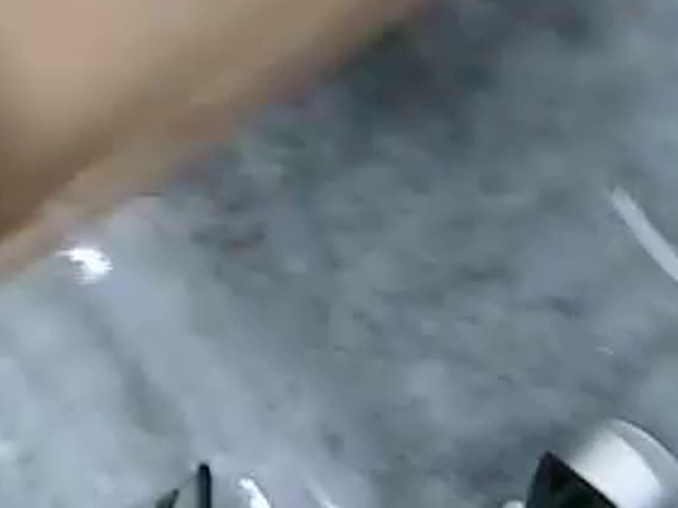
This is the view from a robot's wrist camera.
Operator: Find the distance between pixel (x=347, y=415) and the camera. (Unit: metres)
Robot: The camera is 0.201 m from pixel (x=347, y=415).
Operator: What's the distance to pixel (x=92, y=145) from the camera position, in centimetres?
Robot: It's about 20.6 cm away.
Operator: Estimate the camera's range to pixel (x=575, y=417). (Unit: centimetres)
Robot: It's roughly 19.9 cm from the lens.
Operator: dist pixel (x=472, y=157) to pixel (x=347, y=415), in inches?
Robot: Approximately 2.1 in.
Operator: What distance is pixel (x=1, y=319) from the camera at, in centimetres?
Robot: Roughly 20.6 cm from the viewpoint.
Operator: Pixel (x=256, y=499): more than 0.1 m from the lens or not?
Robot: yes
